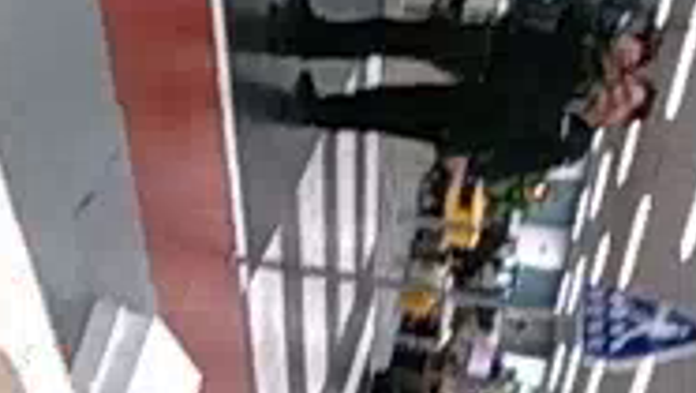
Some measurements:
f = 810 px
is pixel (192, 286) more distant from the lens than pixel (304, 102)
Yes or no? no
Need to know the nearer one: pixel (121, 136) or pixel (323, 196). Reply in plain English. Pixel (121, 136) is in front.
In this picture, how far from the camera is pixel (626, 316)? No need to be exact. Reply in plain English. Roughly 3.4 m.
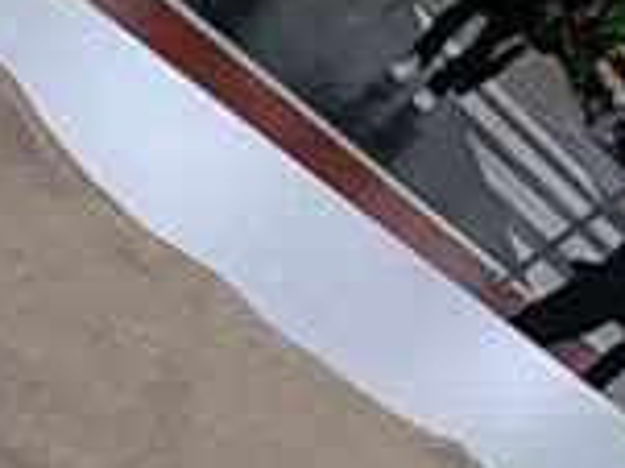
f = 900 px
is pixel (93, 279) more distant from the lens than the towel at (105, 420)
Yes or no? yes
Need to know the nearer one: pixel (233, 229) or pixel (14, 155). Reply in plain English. Pixel (14, 155) is in front.
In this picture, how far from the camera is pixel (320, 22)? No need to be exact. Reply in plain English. Roughly 4.4 m.
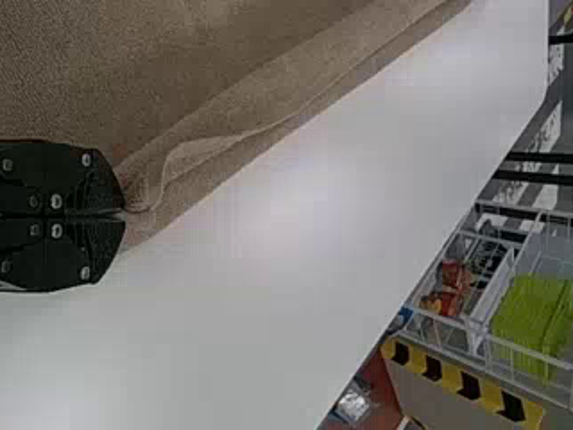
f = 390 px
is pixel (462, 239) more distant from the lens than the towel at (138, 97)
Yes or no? yes
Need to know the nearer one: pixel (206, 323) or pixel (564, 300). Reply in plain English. Pixel (206, 323) is in front.
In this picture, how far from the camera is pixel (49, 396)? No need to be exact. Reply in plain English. Roughly 0.3 m.
